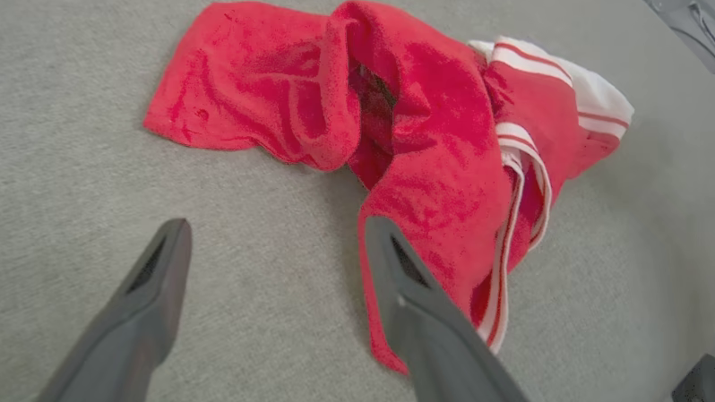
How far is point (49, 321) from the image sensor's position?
184mm

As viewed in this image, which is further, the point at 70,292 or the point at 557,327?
the point at 557,327

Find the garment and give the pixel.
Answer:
(393,123)

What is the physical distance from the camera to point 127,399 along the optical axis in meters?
0.065

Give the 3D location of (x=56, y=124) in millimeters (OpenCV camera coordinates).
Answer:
(-167, -42, 218)

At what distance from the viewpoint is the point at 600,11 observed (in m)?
0.526

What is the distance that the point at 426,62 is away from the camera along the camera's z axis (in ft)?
0.780

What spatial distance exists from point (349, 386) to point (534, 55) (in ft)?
0.777

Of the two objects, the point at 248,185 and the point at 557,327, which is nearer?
the point at 248,185

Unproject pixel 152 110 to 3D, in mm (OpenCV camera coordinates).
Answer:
(-116, -51, 232)

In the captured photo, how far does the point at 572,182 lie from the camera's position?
365 mm

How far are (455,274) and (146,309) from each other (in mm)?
176

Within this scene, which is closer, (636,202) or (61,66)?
(61,66)

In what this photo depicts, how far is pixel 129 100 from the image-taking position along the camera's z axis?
24.0cm

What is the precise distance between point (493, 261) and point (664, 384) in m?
0.173

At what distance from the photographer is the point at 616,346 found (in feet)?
1.071

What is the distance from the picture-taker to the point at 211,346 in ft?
0.692

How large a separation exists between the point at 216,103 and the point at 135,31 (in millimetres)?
84
